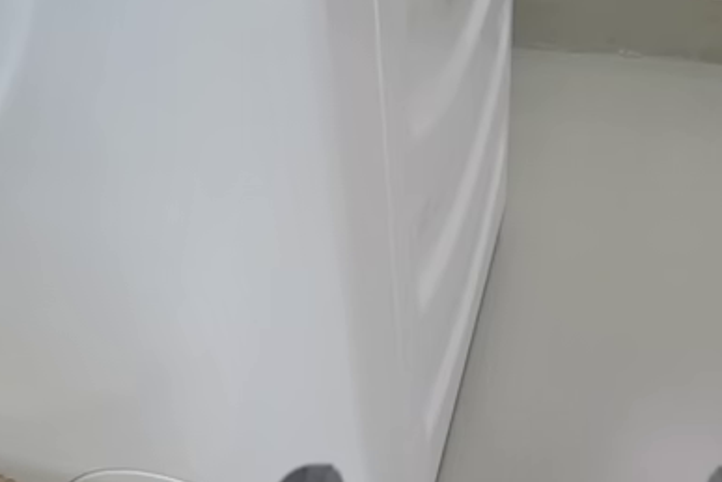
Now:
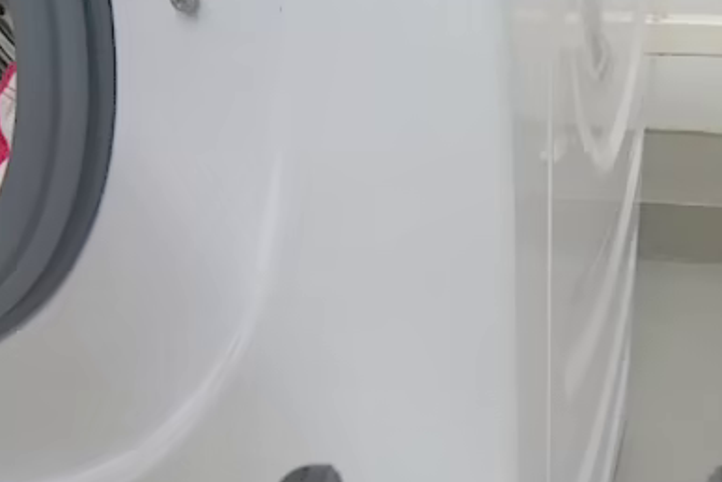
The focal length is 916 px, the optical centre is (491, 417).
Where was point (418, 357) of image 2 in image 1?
[223, 51]
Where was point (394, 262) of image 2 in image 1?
out of view
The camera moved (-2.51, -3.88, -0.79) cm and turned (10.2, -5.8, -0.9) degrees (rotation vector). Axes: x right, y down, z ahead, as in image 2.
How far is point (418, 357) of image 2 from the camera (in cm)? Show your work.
Same point in image 1: (223, 51)
Lens distortion: small
With the camera's turn undone = (223, 51) rotated by (-10.2, 5.8, 0.9) degrees = (336, 232)
Disparity in y = 232 − 357 = -125 px
Pixels from centre = 232 − 417 = -185 px
Depth = (focal length × move down − pixels from centre × move ahead) / disparity = (916 × (-3.88) − (-185) × (-0.79)) / (-125) = (-3554.08 − 146.15) / (-125) = -3700.23 / (-125) = 29.6 cm
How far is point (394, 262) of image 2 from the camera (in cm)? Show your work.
Same point in image 1: out of view, so can't triangulate
Estimated depth ≈ 27.7 cm
